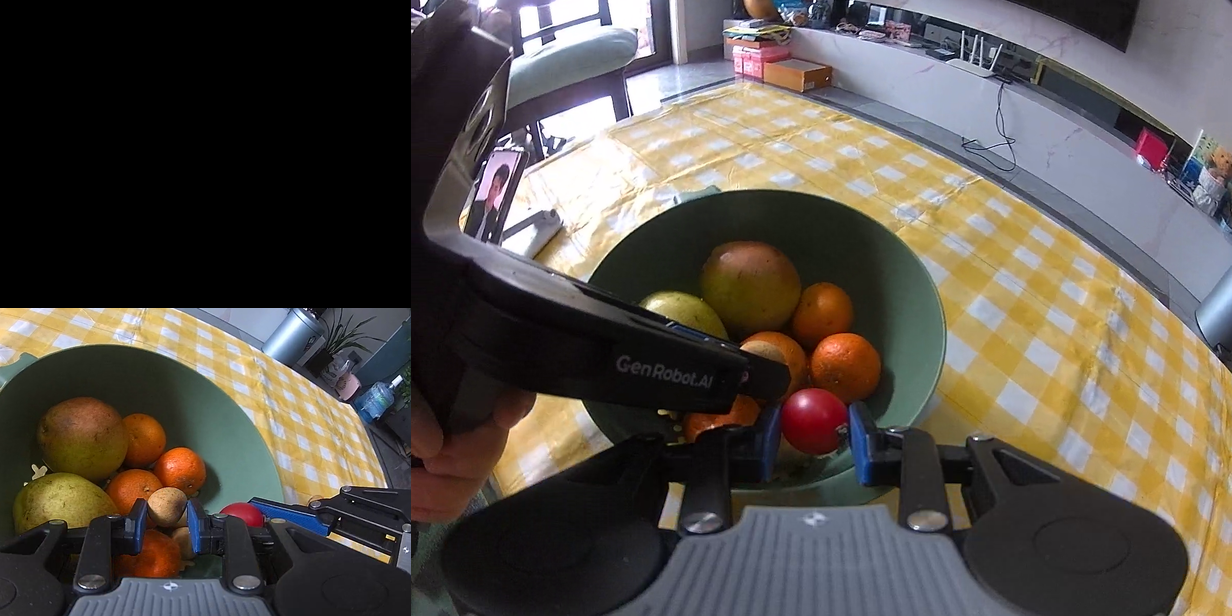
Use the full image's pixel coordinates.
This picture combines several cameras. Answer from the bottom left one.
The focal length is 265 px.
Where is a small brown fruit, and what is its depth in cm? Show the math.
Location: (166, 507)
Opposite edges: (167, 487), (167, 528)
Apparent size = 528 - 487 = 41 px
Physical size ~ 2.4 cm
Depth = focal length * physical size / apparent size = 265 * 2.4 / 41 = 15.5 cm
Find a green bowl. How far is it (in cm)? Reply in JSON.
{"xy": [203, 404], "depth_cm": 22.1}
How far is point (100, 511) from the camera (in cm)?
13.8
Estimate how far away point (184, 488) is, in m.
0.208
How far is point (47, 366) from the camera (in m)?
0.155
